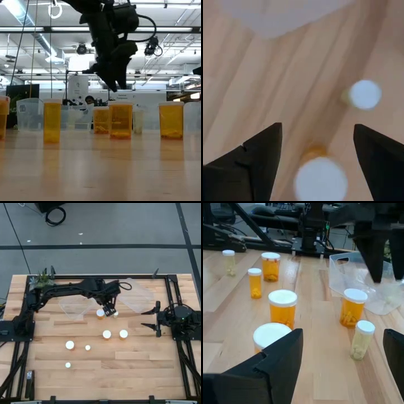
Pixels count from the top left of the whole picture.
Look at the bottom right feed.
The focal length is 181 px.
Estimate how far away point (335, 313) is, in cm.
40.0
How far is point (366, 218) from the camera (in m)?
0.222
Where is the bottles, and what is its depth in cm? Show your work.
Position in the image: (353, 307)
Edges: (351, 327), (356, 289)
Span in the image = √((356 - 351)² + (327 - 289)²) = 38 px
True span ≈ 7.5 cm
Depth = focal length × true span / span in the image = 181 × 7.5 / 38 = 35.7 cm
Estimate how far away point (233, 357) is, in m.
0.267
